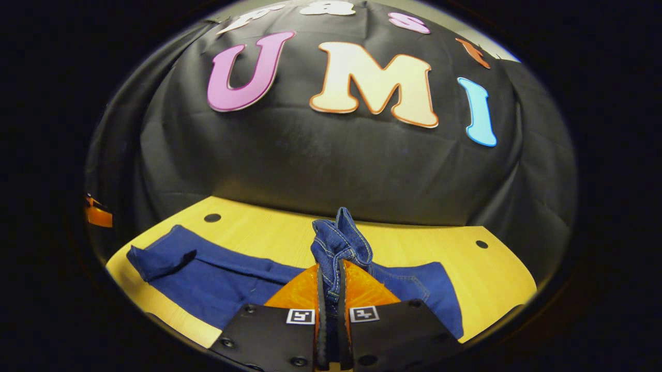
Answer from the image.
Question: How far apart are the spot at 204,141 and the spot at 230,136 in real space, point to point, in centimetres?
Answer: 14.6 cm

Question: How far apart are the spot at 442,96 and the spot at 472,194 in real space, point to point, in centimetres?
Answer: 42.7 cm

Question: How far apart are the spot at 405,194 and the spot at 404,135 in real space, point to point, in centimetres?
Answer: 20.7 cm

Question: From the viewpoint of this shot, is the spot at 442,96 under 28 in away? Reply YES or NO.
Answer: YES

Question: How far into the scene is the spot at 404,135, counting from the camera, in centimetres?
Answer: 42.5 cm

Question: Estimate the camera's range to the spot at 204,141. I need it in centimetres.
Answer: 45.5 cm

